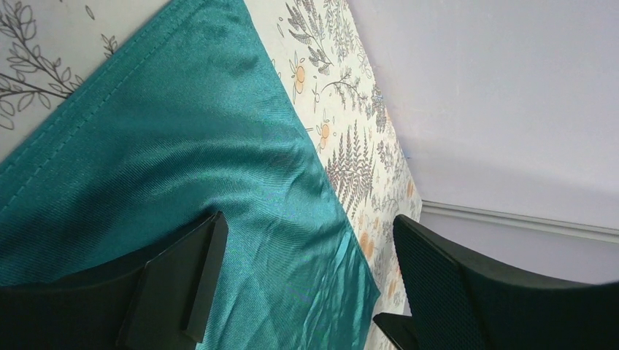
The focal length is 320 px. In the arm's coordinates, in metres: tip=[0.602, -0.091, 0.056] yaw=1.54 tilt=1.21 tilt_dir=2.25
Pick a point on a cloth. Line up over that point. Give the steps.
Cloth: at (174, 141)
Spot straight below the gripper: (239, 206)
Offset right in the image ~ -0.037 m
Offset up in the image ~ 0.038 m
Image right, in the arm's axes = (cos(yaw), sin(yaw)) = (cos(1.54), sin(1.54)) = (0.031, 1.000)
Image up, in the arm's axes = (-sin(yaw), cos(yaw)) = (-1.000, 0.031)
Move = offset right * image right + offset up * image up = -0.037 * (0.031, 1.000) + 0.038 * (-1.000, 0.031) = (-0.039, -0.036) m
Target = tip + move = (0.602, -0.091) + (-0.039, -0.036) = (0.563, -0.127) m
Length of the move = sqrt((-0.039)**2 + (-0.036)**2) = 0.053 m
Lined up to begin with (within 0.02 m)? 0.053 >= 0.02, so no
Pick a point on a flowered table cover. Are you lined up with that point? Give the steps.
Flowered table cover: at (60, 34)
Spot straight below the gripper: (239, 206)
Offset right in the image ~ -0.073 m
Offset up in the image ~ 0.071 m
Image right, in the arm's axes = (cos(yaw), sin(yaw)) = (cos(1.54), sin(1.54)) = (0.031, 1.000)
Image up, in the arm's axes = (-sin(yaw), cos(yaw)) = (-1.000, 0.031)
Move = offset right * image right + offset up * image up = -0.073 * (0.031, 1.000) + 0.071 * (-1.000, 0.031) = (-0.073, -0.071) m
Target = tip + move = (0.602, -0.091) + (-0.073, -0.071) = (0.529, -0.162) m
Length of the move = sqrt((-0.073)**2 + (-0.071)**2) = 0.102 m
Lined up (within 0.02 m)? 0.102 >= 0.02, so no
